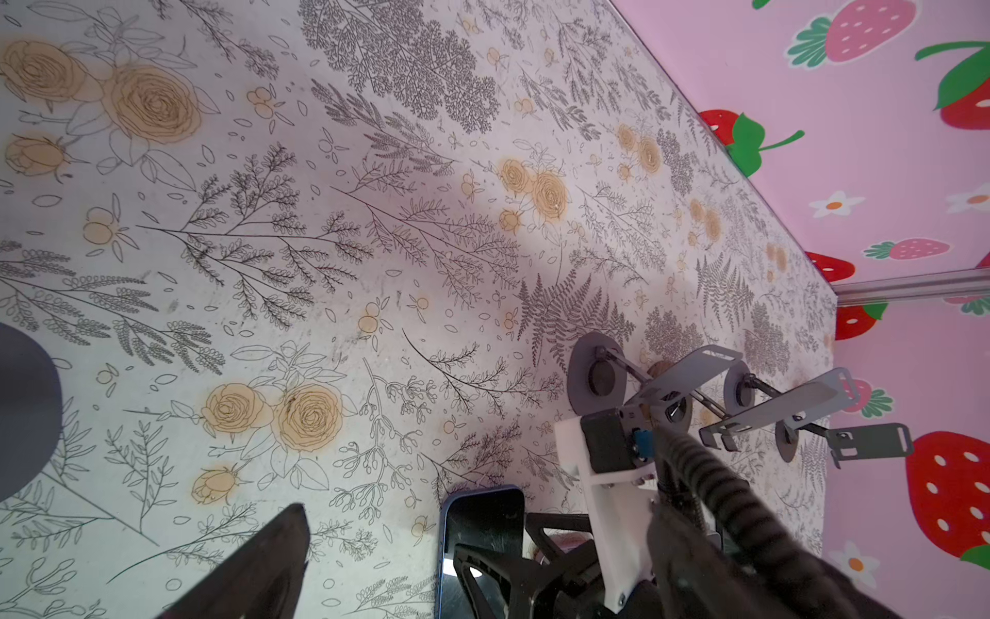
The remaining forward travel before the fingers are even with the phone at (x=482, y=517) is 11.9 centimeters.
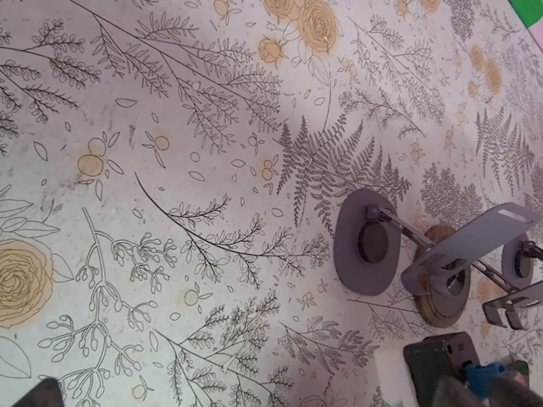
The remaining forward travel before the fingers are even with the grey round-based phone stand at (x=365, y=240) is 19.9 centimeters.
